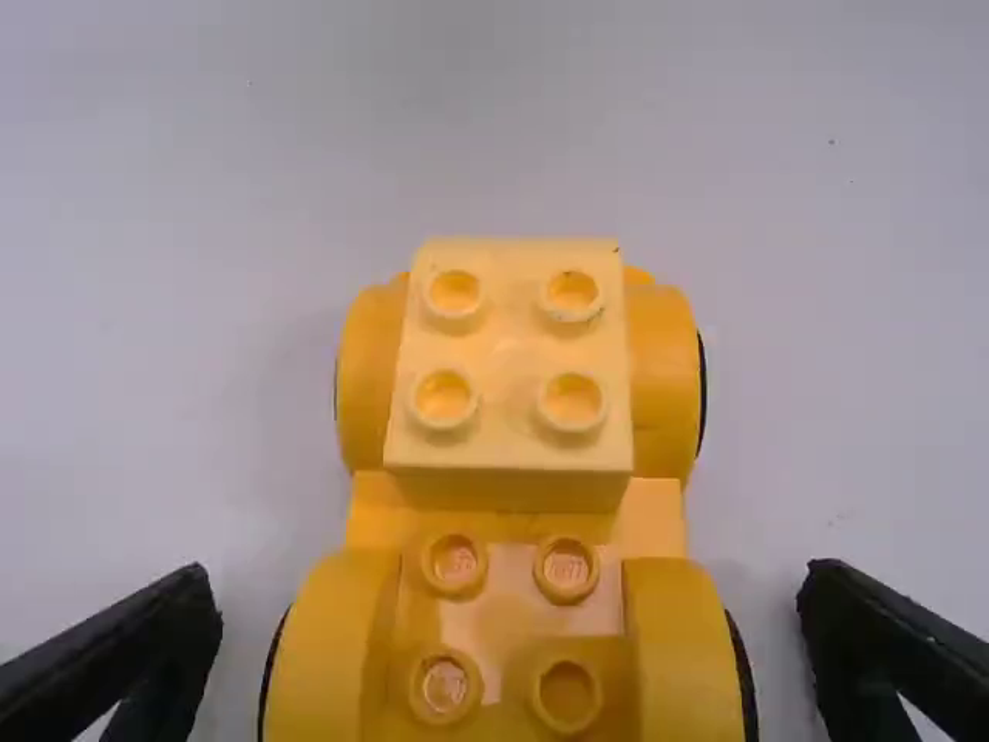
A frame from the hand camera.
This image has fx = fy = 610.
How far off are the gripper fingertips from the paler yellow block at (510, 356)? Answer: 1.5in
